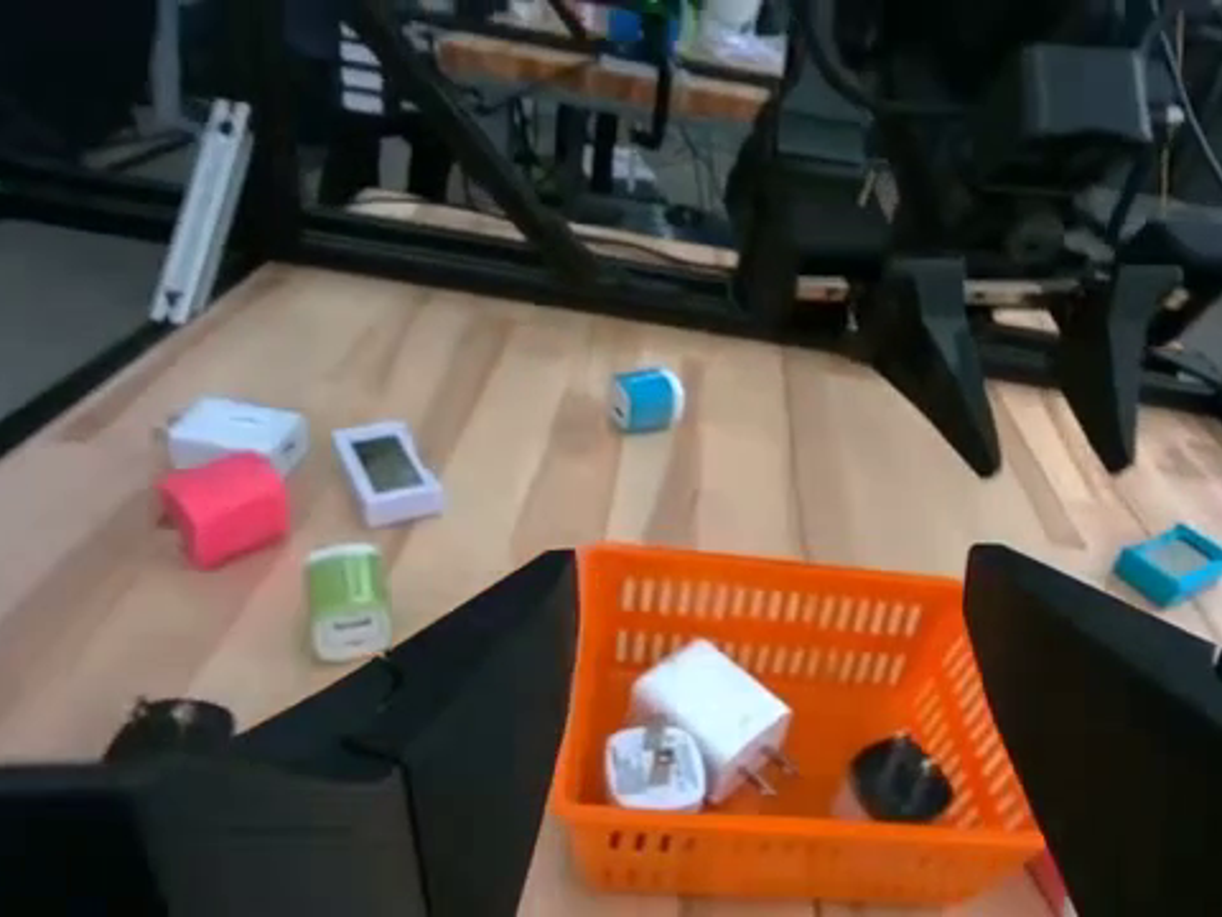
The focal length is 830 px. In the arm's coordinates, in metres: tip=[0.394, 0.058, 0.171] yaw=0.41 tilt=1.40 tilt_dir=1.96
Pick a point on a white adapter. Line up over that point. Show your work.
White adapter: at (698, 696)
Going straight down, the gripper lands: below the picture
Offset right in the picture ~ 0.003 m
Offset up in the picture ~ 0.123 m
Picture right, in the arm's axes = (cos(yaw), sin(yaw)) = (cos(0.41), sin(0.41)) = (0.917, 0.399)
Picture up, in the arm's axes = (-sin(yaw), cos(yaw)) = (-0.399, 0.917)
Move = offset right * picture right + offset up * picture up = 0.003 * (0.917, 0.399) + 0.123 * (-0.399, 0.917) = (-0.046, 0.114) m
New position = tip + move = (0.394, 0.058) + (-0.046, 0.114) = (0.348, 0.172) m
Distance to move = sqrt((-0.046)**2 + 0.114**2) = 0.123 m
Lined up before the move (within 0.02 m)? 0.123 >= 0.02, so no
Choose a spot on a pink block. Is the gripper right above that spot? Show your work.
Pink block: at (227, 495)
Going straight down, the gripper lands: below the picture
Offset right in the picture ~ -0.192 m
Offset up in the picture ~ 0.193 m
Picture right, in the arm's axes = (cos(yaw), sin(yaw)) = (cos(0.41), sin(0.41)) = (0.917, 0.399)
Picture up, in the arm's axes = (-sin(yaw), cos(yaw)) = (-0.399, 0.917)
Move = offset right * picture right + offset up * picture up = -0.192 * (0.917, 0.399) + 0.193 * (-0.399, 0.917) = (-0.253, 0.100) m
New position = tip + move = (0.394, 0.058) + (-0.253, 0.100) = (0.141, 0.158) m
Distance to move = sqrt((-0.253)**2 + 0.100**2) = 0.272 m
Lined up (within 0.02 m)? 0.272 >= 0.02, so no
